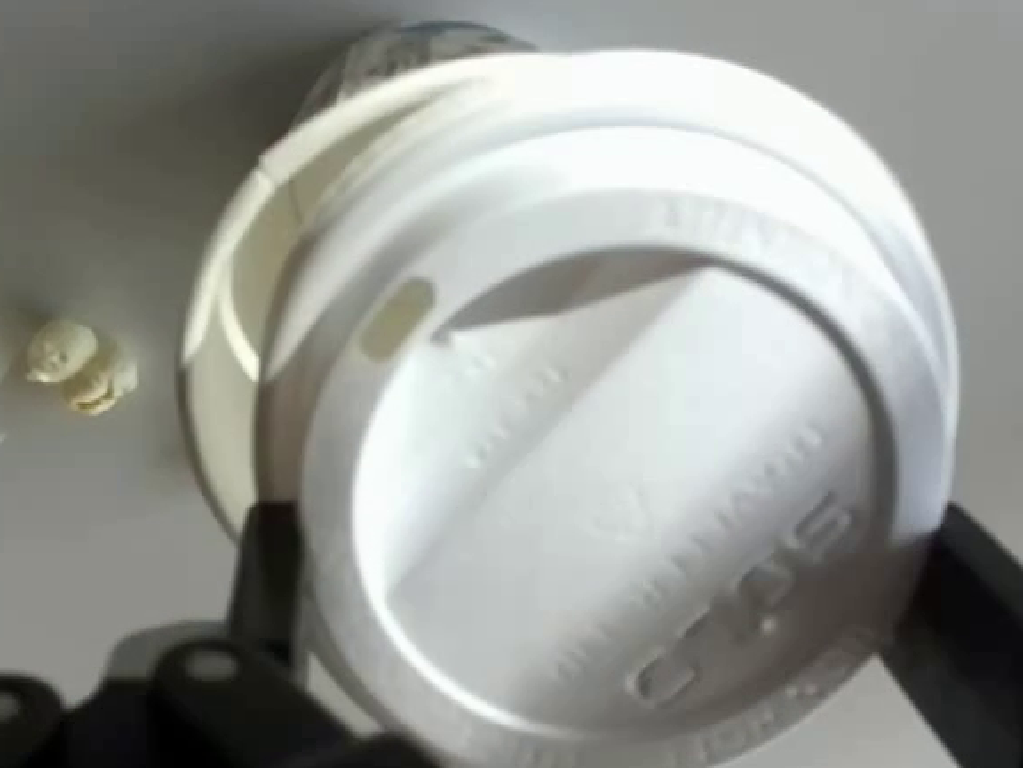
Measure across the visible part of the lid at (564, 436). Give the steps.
True span ≈ 8.1 cm
Edges: (272, 332), (918, 563)
Apparent span = √((918 - 272)² + (563 - 332)²) = 686 px
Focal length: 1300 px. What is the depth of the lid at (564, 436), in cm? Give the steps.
Depth = focal length × true span / apparent span = 1300 × 8.1 / 686 = 15.3 cm
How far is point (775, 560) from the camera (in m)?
0.156
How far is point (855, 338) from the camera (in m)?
0.145
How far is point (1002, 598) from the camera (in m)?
0.136
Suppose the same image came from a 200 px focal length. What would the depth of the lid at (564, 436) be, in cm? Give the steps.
Depth = focal length × true span / apparent span = 200 × 8.1 / 686 = 2.4 cm
